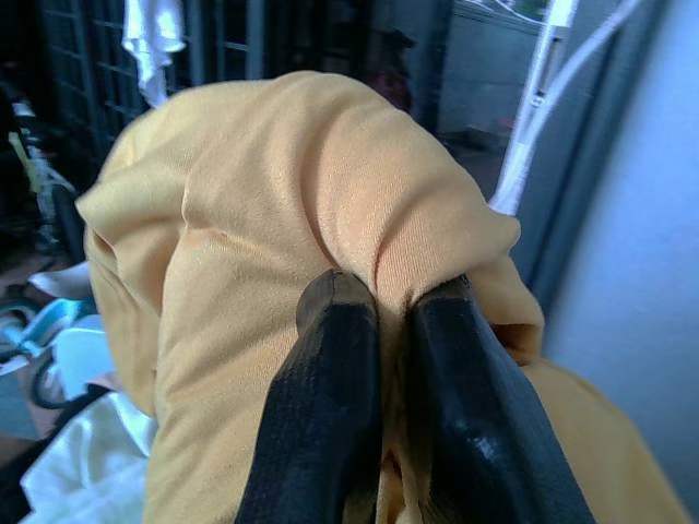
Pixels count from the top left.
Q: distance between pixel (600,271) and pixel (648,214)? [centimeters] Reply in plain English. Going straight from pixel (600,271) to pixel (648,214) covers 9.4 cm.
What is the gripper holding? It is holding a piece of yellow-orange fabric.
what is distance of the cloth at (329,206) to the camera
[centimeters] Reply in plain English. The cloth at (329,206) lies at roughly 10.1 cm from the camera.
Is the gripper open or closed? The gripper is closed, with its fingertips pinching what is between them.
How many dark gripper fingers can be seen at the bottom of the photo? Two fingers
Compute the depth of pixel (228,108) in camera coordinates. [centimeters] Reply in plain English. From the look of it, pixel (228,108) is 12.6 cm from the camera.
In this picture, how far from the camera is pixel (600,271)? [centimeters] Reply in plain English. Looking through the camera, pixel (600,271) is about 59.0 cm away.
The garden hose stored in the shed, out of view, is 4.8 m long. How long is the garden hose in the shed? The garden hose is 4.8 m long.
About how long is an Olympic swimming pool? 50 metres
